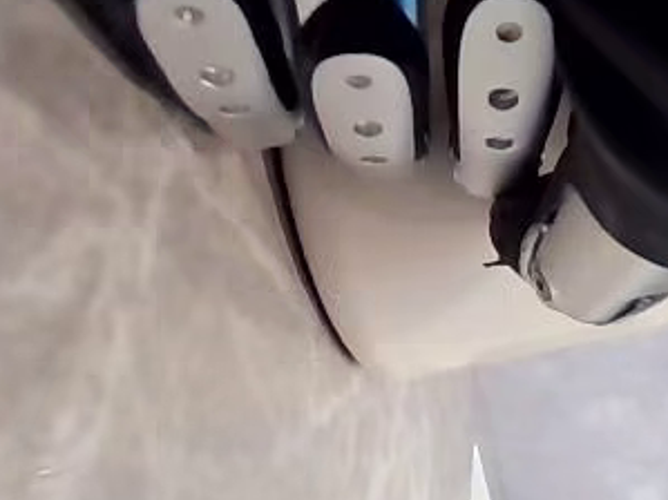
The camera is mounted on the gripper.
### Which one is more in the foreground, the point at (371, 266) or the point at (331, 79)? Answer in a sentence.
Comparing how far the point at (371, 266) and the point at (331, 79) are from the camera, the nearer is the point at (331, 79).

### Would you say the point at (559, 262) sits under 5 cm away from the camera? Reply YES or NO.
NO

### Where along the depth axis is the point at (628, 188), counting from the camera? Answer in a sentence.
By my estimate, the point at (628, 188) is 6 cm from the camera.

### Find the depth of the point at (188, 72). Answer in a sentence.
From the lens, the point at (188, 72) is about 9 cm away.

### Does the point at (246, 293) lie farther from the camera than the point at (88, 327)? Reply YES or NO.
YES

